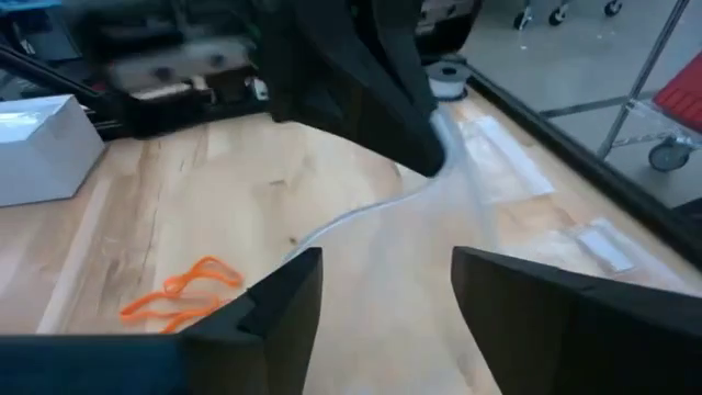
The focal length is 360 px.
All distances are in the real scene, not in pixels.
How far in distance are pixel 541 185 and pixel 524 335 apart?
1.181 feet

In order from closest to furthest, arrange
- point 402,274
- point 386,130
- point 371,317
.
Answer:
point 386,130, point 371,317, point 402,274

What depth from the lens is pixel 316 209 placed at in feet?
1.222

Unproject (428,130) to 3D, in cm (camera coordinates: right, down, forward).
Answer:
(2.5, -2.3, 12.0)

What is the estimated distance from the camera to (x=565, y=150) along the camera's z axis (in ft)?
1.339

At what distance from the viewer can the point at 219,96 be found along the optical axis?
51.7 centimetres

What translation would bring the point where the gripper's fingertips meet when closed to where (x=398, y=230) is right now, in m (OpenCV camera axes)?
(0.034, 0.012, 0.236)

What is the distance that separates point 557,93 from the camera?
2021 mm

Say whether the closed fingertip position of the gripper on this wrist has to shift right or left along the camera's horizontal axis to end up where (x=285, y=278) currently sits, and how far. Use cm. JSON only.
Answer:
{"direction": "left", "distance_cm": 2.6}

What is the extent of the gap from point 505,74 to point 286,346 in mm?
2513

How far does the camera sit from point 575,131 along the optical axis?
1.715 metres

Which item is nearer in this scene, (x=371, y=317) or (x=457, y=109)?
(x=371, y=317)

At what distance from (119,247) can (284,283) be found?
344mm

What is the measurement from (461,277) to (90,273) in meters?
0.357

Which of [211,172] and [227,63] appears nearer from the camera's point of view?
[227,63]

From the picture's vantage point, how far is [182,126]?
50.9 cm

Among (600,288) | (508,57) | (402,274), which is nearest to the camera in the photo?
(600,288)

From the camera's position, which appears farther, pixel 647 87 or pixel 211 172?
pixel 647 87

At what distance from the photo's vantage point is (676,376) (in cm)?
4.0

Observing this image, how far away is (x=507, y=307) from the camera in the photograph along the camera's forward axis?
7.4 centimetres

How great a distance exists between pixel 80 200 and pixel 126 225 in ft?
0.284

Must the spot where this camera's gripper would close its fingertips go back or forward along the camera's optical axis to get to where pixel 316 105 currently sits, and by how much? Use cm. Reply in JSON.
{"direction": "forward", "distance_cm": 4.0}

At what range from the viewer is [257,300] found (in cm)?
7.1

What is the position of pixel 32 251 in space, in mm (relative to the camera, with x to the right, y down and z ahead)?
(-317, 52, 348)

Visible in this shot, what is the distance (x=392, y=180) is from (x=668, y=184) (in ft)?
5.104

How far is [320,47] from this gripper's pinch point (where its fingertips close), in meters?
0.076

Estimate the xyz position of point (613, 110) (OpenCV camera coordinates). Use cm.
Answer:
(136.5, -46.8, 184.4)
